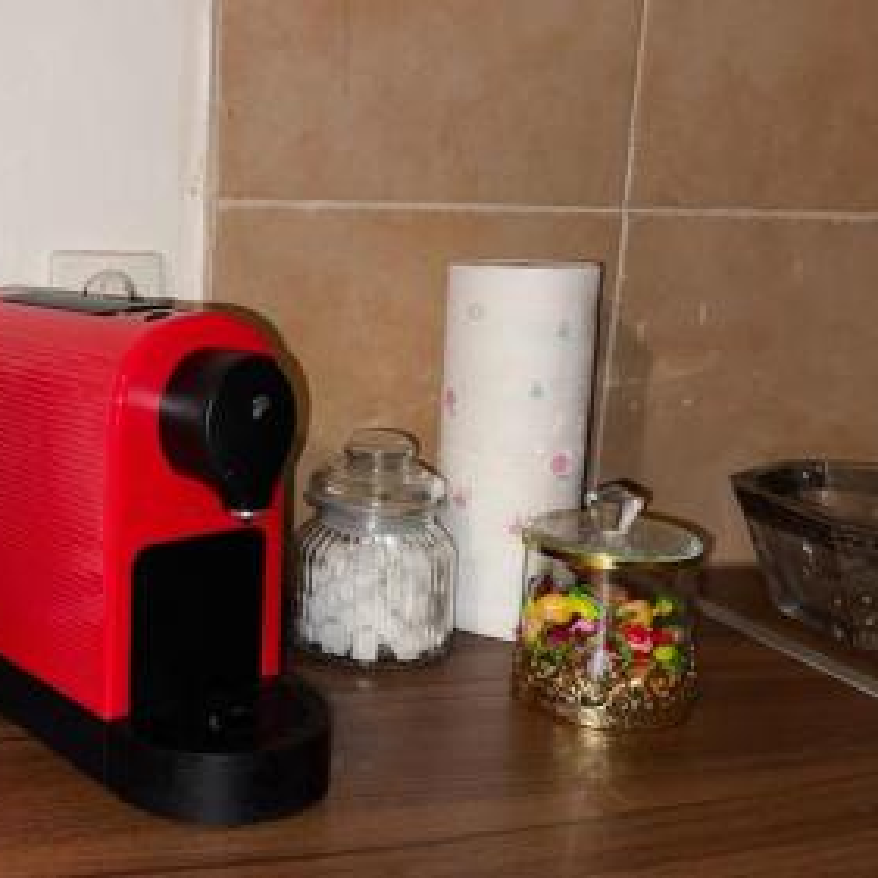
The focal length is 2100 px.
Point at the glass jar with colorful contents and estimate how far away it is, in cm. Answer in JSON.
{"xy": [607, 613], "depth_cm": 114.5}
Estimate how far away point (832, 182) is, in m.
1.446
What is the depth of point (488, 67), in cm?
132.4
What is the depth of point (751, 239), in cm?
142.8
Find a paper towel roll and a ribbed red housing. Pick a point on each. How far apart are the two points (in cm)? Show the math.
Paper towel roll: pixel (510, 417), depth ≈ 124.6 cm
Ribbed red housing: pixel (67, 485), depth ≈ 104.8 cm
Gap across the image ≈ 25.5 cm
Depth gap = 124.6 - 104.8 = 19.8 cm
Distance = √(gap across the image² + depth gap²) = √(25.5² + 19.8²) = 32.3 cm
